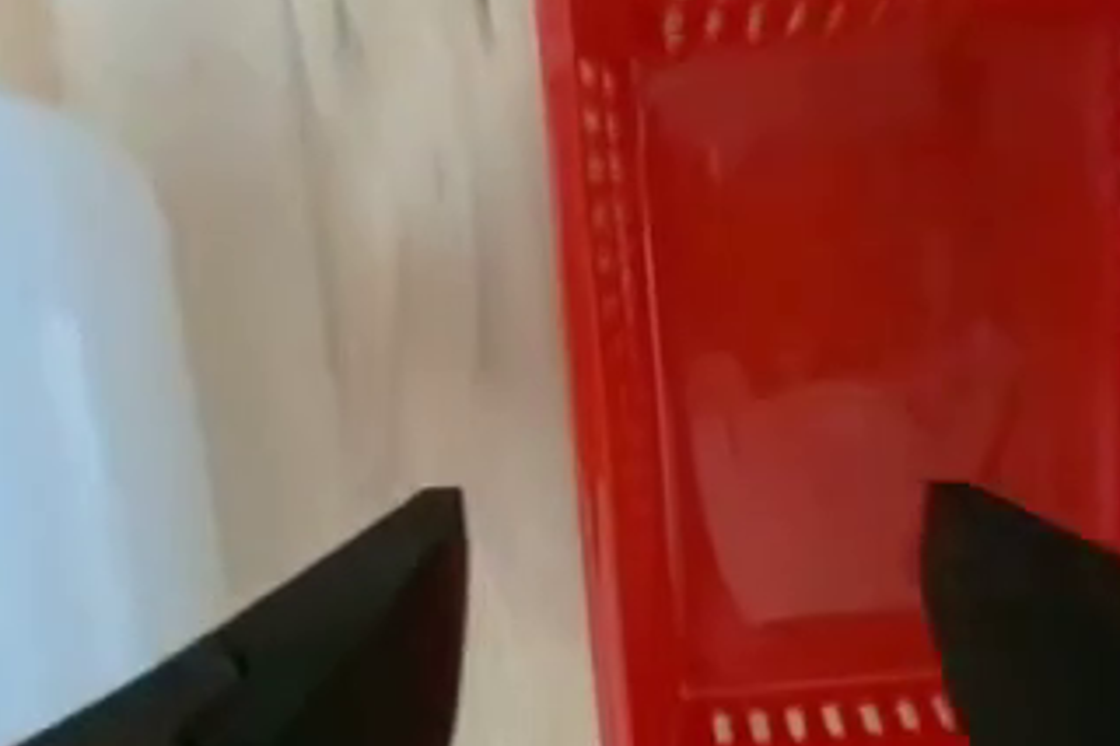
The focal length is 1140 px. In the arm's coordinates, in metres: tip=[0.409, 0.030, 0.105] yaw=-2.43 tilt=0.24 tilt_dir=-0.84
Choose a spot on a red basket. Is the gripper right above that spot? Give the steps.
Red basket: at (964, 120)
Spot straight below the gripper: (647, 382)
Gap right in the image ≈ 0.061 m
Gap up in the image ≈ 0.049 m
Image right, in the arm's axes = (cos(yaw), sin(yaw)) = (cos(-2.43), sin(-2.43)) = (-0.757, -0.653)
Image up, in the arm's axes = (-sin(yaw), cos(yaw)) = (0.653, -0.757)
Move = gap right · image right + gap up · image up = 0.061 · (-0.757, -0.653) + 0.049 · (0.653, -0.757) = (-0.014, -0.077) m
Goal = tip + move = (0.409, 0.030) + (-0.014, -0.077) = (0.395, -0.047) m
Distance to move = √((-0.014)² + (-0.077)²) = 0.078 m
Lined up (within 0.02 m)? 0.078 ≥ 0.02, so no
